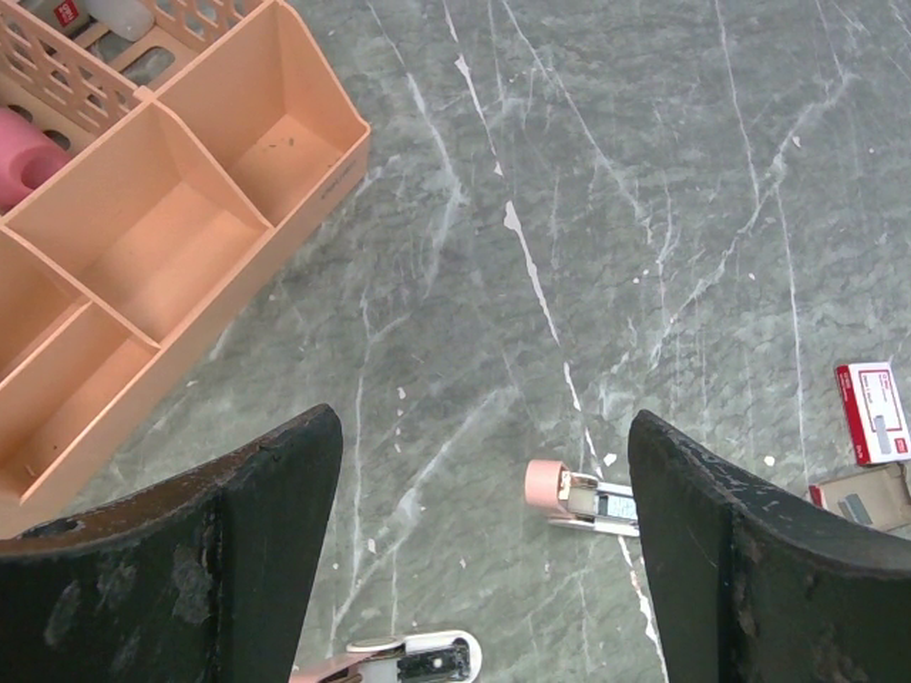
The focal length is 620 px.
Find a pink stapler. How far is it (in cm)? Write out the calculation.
Pixel: (587, 504)
Endpoints: (578, 528), (586, 475)
Size in the image = √((586 - 578)² + (528 - 475)²) = 54 px
Physical size ≈ 2.9 cm
Depth = focal length · physical size / size in the image = 620 · 2.9 / 54 = 33.3 cm
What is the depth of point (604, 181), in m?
0.429
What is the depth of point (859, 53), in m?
0.550
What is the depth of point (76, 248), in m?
0.279
